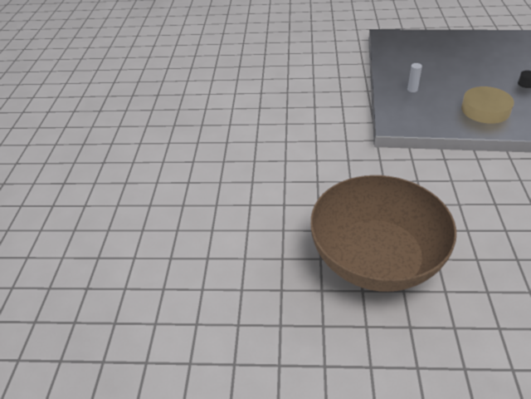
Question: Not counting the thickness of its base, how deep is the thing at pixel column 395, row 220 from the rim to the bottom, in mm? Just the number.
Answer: 30

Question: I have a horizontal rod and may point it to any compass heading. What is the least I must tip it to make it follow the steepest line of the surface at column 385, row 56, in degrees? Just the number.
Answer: 0

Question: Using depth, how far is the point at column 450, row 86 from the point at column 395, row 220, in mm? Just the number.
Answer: 186

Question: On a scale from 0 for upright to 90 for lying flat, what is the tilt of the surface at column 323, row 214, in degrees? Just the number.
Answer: 23

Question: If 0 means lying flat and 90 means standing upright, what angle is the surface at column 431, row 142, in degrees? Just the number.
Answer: 88

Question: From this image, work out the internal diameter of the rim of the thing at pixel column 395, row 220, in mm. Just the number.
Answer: 90

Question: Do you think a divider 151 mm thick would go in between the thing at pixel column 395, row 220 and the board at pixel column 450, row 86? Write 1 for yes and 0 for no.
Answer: 0

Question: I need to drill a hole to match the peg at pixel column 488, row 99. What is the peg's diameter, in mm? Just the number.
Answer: 41

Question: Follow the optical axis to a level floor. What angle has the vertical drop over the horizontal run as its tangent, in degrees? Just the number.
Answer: 44

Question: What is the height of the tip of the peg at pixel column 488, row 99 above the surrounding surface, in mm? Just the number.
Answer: 11

